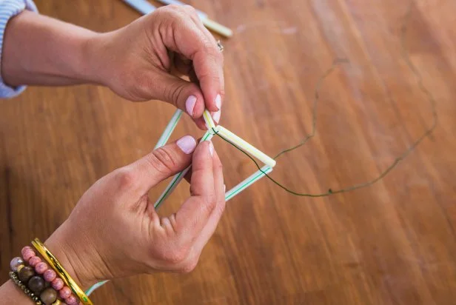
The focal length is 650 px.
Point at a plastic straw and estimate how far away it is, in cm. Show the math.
Position in the image: (180, 175)
Edge pixels: (155, 209), (215, 127)
Apparent size = √((215 - 155)² + (209 - 127)²) = 102 px
Physical size ≈ 8.5 cm
Distance from the camera = focal length × physical size / apparent size = 650 × 8.5 / 102 = 54.2 cm
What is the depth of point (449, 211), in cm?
64.1
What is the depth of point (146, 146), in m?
0.66
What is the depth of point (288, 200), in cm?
63.9
